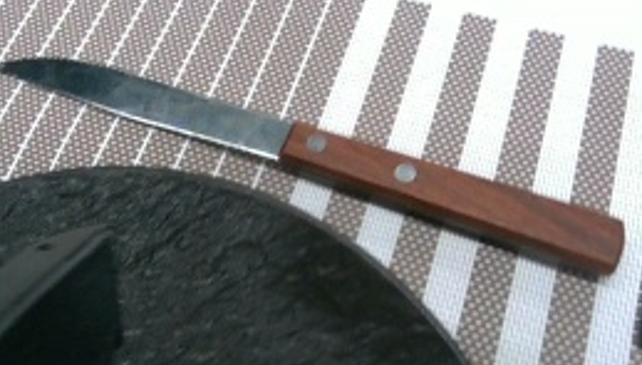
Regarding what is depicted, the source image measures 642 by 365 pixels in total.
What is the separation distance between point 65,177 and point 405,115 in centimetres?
10.0

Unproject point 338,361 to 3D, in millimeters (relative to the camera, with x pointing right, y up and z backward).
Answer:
(4, -42, -125)

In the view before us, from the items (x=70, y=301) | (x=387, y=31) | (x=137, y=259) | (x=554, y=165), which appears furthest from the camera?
(x=387, y=31)

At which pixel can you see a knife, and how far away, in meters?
(323, 162), 0.155 meters

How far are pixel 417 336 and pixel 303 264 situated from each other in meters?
0.032

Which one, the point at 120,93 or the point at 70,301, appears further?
the point at 120,93

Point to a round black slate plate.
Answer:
[211,348]

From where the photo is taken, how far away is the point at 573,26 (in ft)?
0.598

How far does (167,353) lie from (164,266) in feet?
0.071

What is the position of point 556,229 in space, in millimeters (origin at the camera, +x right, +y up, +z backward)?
(63, -13, -143)

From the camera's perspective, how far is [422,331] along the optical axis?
0.121 meters

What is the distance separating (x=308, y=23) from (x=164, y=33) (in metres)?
0.050

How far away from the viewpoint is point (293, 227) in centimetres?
13.4

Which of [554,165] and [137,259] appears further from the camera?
[554,165]

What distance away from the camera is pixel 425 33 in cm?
18.4

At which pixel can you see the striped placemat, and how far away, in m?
[596,100], 0.170 m

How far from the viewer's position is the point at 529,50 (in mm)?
179

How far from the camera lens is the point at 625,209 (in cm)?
15.5

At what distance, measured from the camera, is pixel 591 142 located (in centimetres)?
16.4

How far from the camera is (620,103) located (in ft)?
0.556
